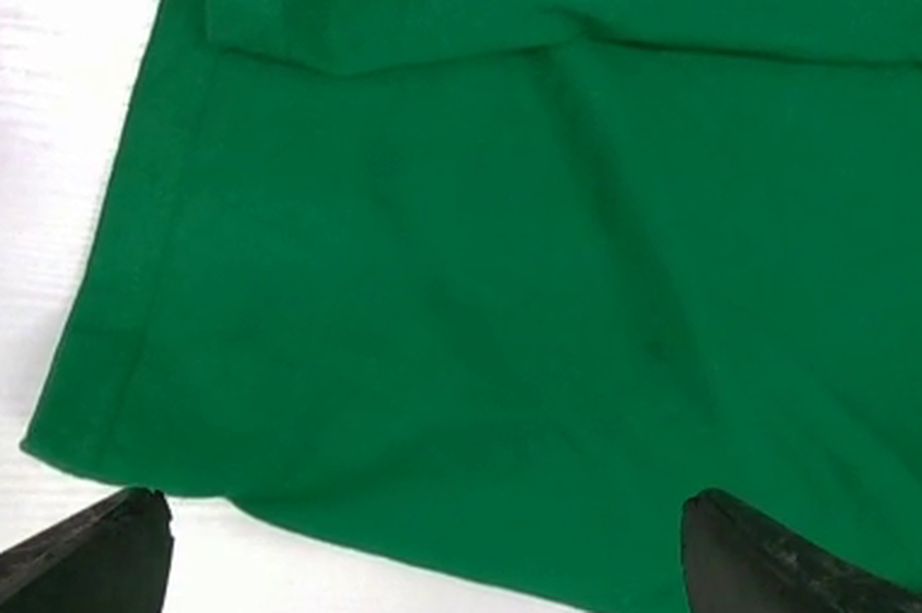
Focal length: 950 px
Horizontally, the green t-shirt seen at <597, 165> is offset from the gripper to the right.
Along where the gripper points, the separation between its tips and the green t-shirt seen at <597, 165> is 5.6 inches.
